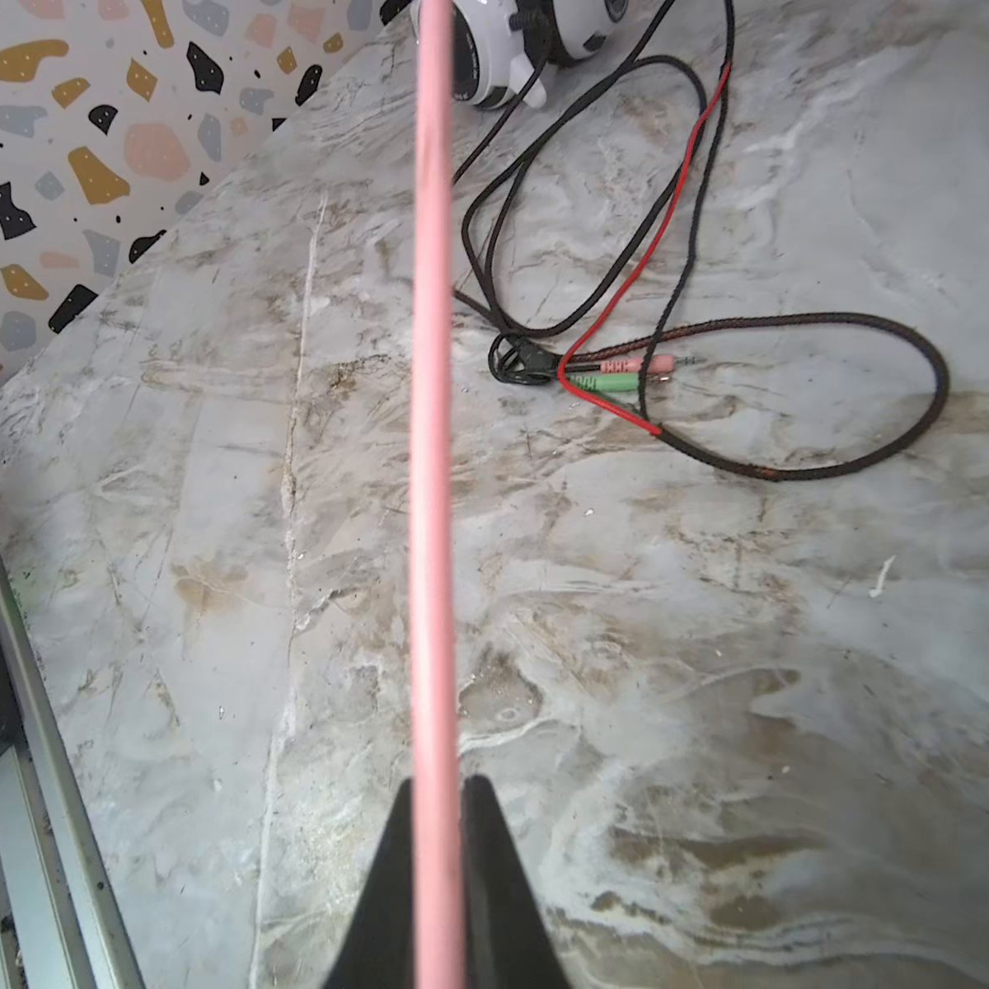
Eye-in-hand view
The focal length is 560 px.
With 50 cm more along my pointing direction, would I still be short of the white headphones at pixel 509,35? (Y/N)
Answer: N
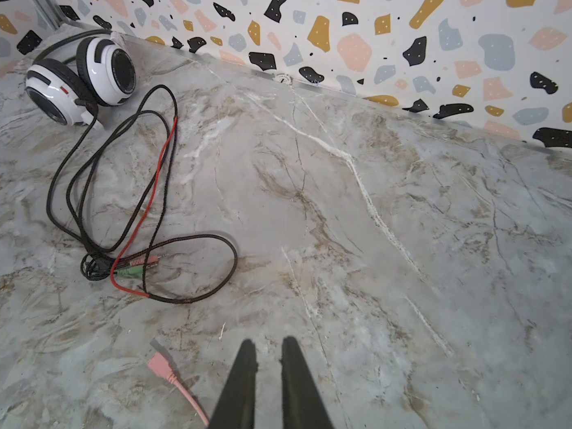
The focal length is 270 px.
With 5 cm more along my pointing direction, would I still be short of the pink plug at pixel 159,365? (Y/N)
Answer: Y
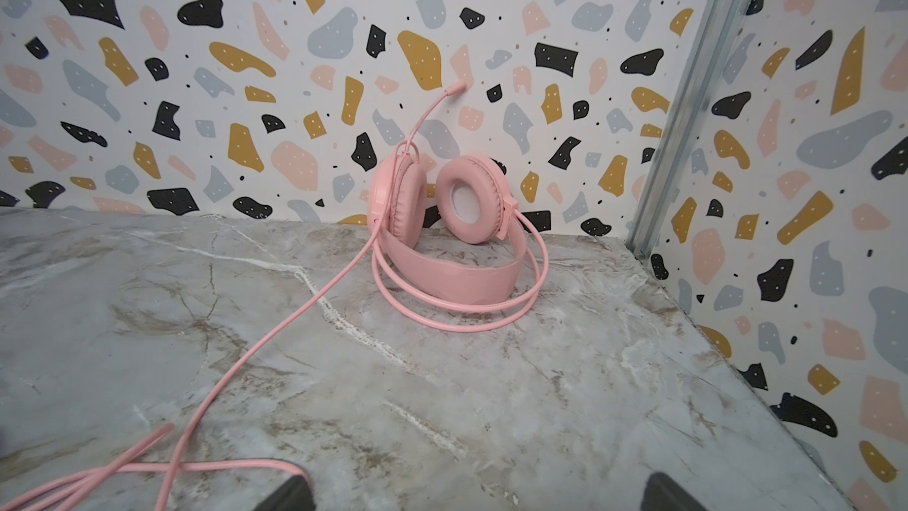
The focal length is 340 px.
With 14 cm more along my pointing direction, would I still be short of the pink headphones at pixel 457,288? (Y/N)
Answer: Y
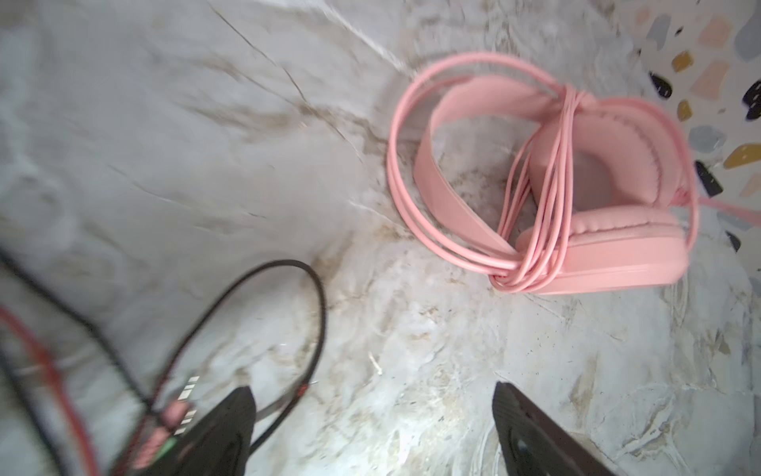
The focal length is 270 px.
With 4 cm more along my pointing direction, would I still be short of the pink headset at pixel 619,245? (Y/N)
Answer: Y
